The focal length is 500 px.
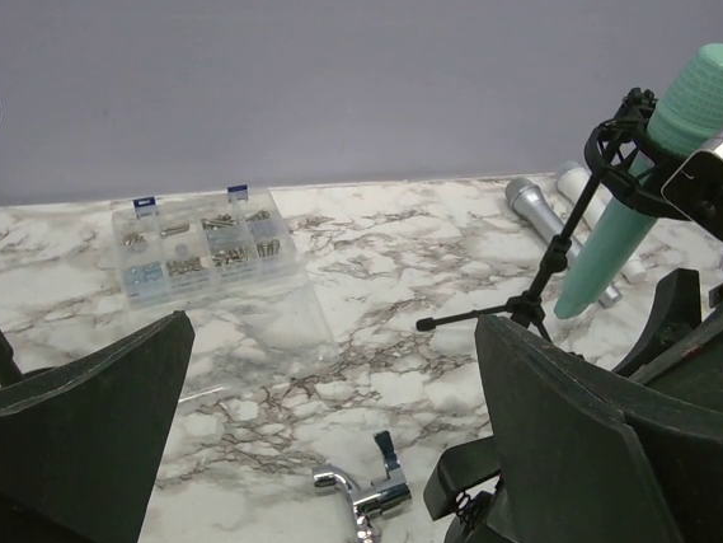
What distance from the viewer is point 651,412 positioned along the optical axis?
7.6cm

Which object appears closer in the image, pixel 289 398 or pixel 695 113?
pixel 695 113

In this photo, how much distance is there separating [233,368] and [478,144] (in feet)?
1.665

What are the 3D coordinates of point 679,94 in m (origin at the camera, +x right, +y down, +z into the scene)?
(0.182, -0.101, 0.282)

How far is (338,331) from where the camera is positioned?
0.570 metres

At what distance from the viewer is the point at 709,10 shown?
0.701 m

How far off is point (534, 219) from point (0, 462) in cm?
72.7

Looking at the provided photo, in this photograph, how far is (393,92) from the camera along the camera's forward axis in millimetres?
675

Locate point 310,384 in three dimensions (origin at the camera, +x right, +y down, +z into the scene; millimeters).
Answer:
(-53, 118, 519)

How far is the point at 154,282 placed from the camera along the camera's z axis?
1.903 feet

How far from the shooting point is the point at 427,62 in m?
0.656

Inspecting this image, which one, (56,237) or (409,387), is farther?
(56,237)

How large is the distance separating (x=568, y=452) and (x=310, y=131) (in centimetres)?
65.3

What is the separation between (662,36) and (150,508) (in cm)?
87.1

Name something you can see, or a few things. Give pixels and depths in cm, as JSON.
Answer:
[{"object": "chrome fitting", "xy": [365, 496], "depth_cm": 42.7}]

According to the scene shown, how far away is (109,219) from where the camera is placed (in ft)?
2.136

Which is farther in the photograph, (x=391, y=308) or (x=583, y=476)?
(x=391, y=308)

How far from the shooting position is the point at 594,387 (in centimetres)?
9.0
